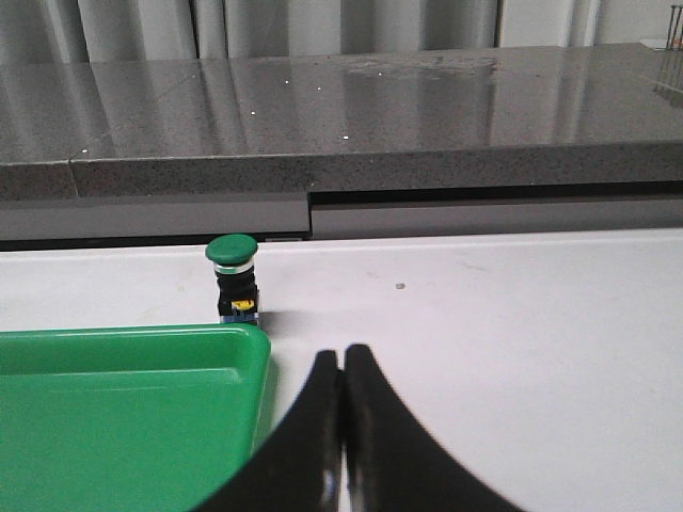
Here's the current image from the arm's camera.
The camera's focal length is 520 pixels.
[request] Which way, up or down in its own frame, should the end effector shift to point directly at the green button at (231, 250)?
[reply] down
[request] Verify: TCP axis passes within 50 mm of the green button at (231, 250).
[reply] nope
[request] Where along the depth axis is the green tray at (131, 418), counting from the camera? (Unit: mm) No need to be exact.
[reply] 348 mm
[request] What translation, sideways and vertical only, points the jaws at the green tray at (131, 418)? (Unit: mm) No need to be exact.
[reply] 140 mm left; 159 mm down
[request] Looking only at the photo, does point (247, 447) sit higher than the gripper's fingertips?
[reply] nope
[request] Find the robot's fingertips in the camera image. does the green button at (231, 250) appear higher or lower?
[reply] higher
